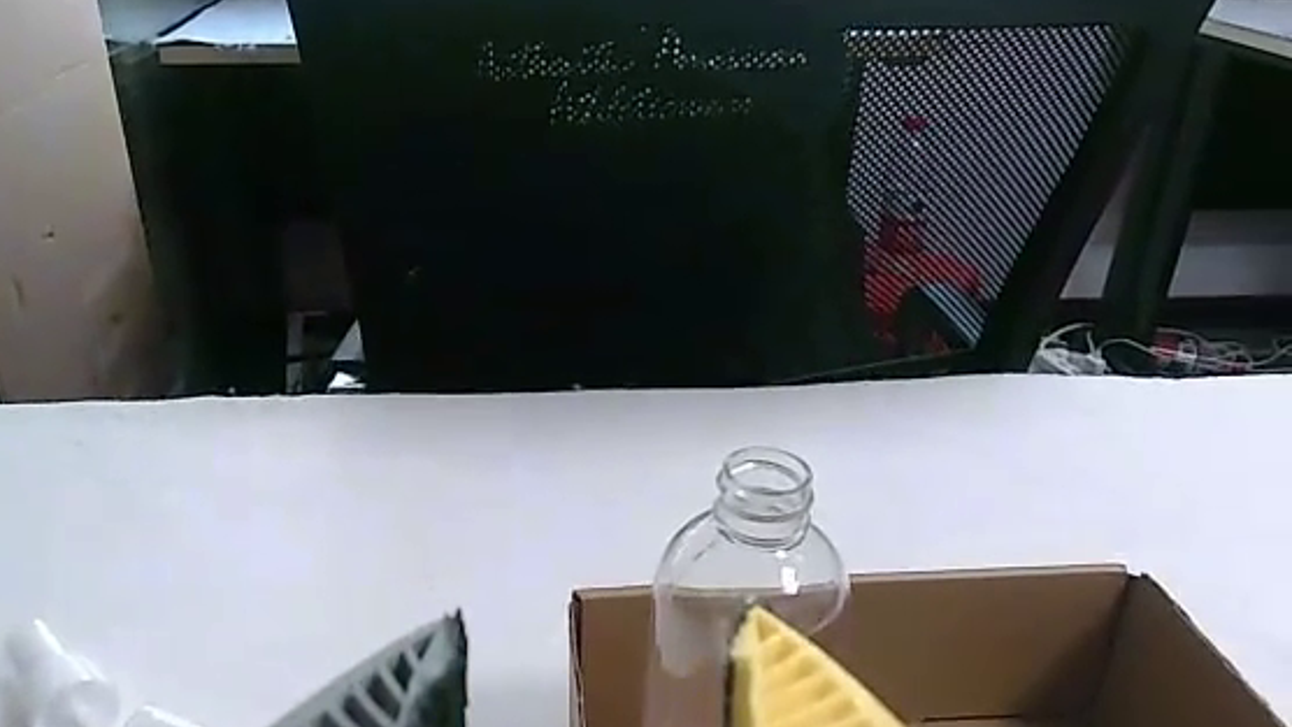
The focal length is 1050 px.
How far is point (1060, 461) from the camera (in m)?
0.488
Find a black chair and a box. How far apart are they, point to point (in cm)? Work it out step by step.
Black chair: pixel (735, 159), depth ≈ 67.7 cm
Box: pixel (1144, 658), depth ≈ 30.8 cm
Offset across the image ≈ 24.4 cm
Depth offset = 67.7 - 30.8 = 36.9 cm
Distance = sqrt(offset across the image^2 + depth offset^2) = sqrt(24.4^2 + 36.9^2) = 44.2 cm
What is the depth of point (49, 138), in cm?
143.5
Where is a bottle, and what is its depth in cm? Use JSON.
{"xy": [744, 563], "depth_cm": 23.9}
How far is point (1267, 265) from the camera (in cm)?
232.4
